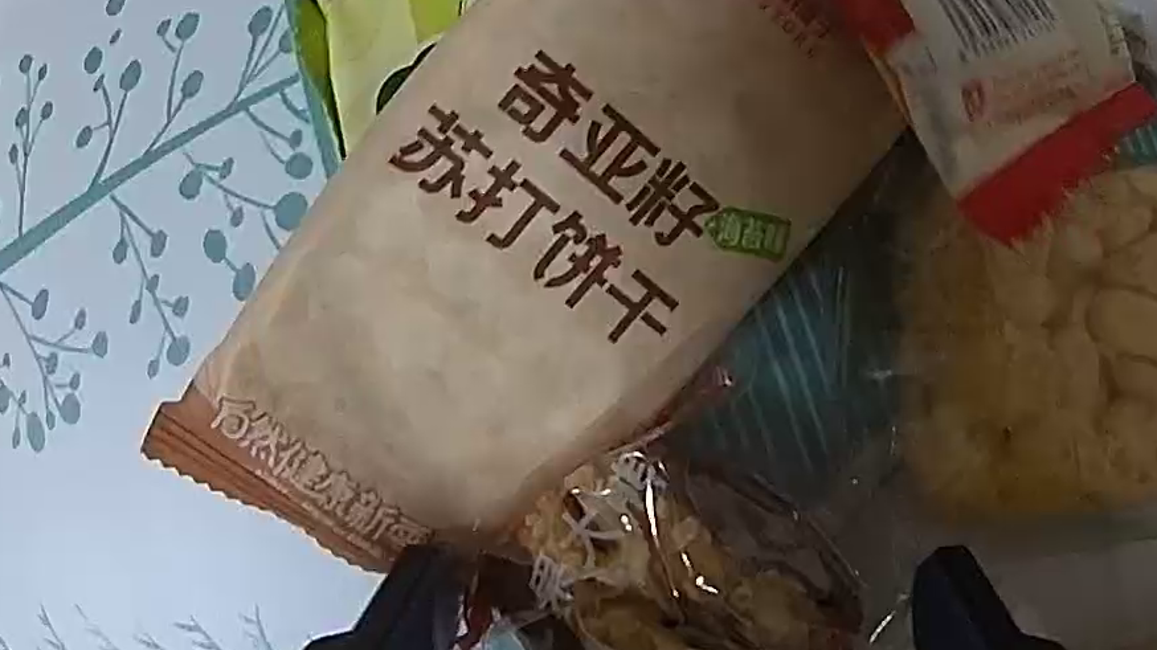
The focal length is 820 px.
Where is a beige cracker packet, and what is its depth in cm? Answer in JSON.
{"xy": [654, 103], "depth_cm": 9.5}
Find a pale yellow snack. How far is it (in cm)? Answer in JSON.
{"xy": [1132, 355], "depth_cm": 11.0}
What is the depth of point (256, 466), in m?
0.100
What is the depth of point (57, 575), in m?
0.122
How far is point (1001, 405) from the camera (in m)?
0.112
